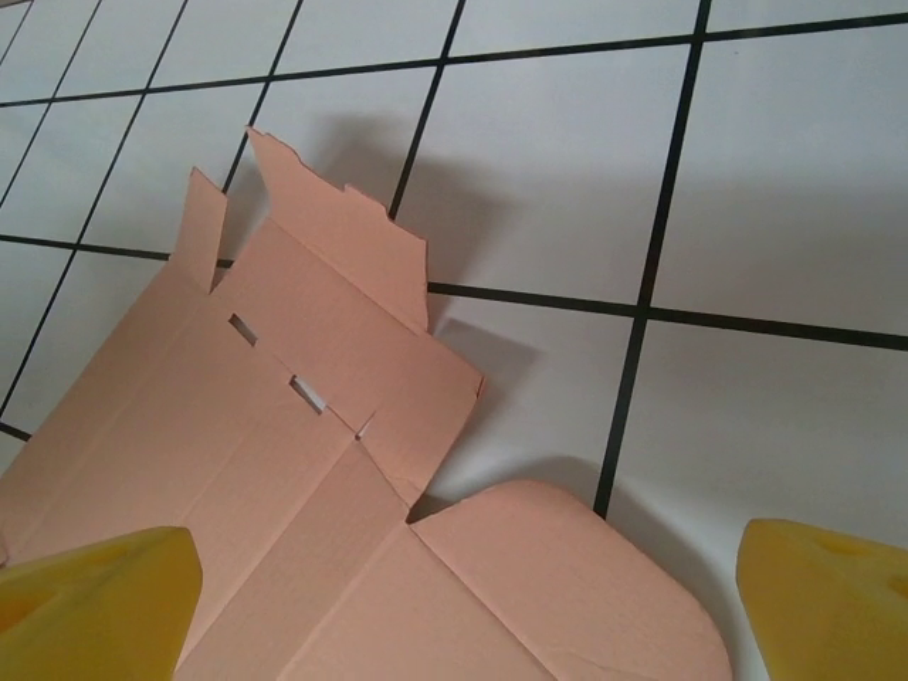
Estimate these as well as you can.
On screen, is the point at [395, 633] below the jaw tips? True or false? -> true
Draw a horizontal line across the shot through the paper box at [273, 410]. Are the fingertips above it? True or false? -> false
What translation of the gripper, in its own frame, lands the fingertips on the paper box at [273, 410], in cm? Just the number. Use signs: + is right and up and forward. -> -7.1, -4.5, 11.2
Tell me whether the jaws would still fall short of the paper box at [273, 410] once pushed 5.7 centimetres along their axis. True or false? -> true
